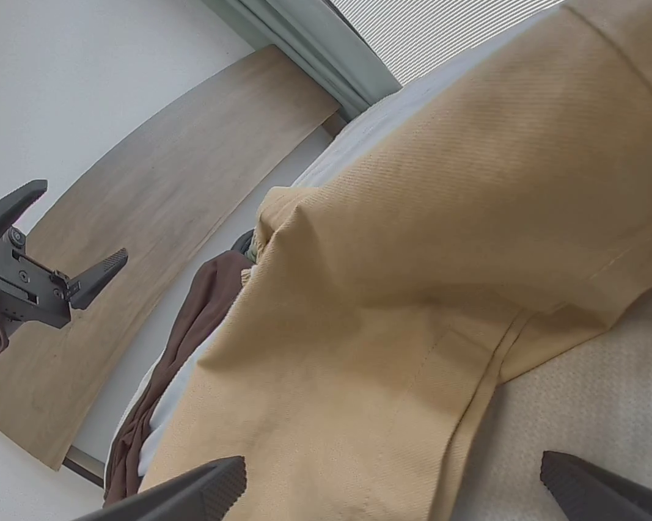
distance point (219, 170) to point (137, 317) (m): 0.488
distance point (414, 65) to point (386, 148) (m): 1.238
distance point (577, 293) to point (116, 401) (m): 0.951
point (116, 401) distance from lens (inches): 27.9
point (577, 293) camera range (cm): 7.6
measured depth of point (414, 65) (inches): 42.0
